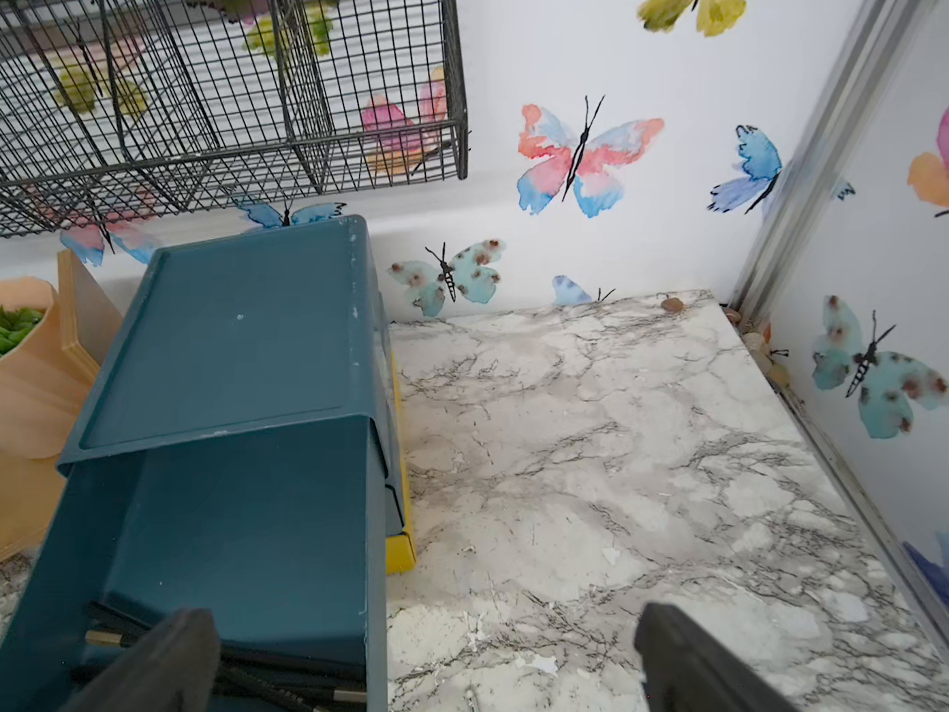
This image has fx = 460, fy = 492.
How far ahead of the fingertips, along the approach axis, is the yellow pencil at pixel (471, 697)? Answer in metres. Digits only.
0.151
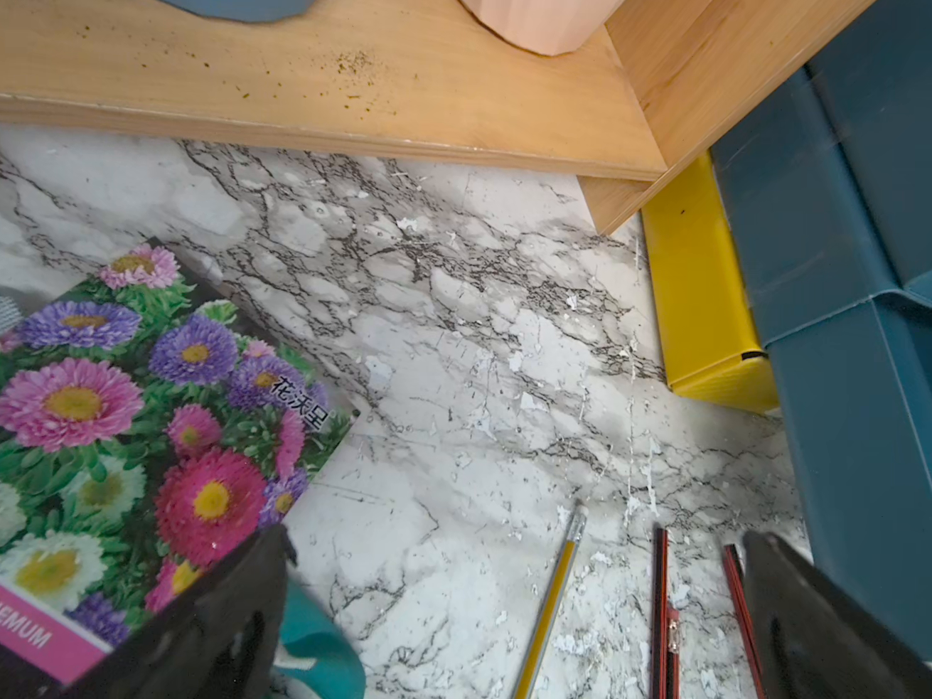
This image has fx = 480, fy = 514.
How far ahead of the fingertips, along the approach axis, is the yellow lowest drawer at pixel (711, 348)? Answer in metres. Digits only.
0.185
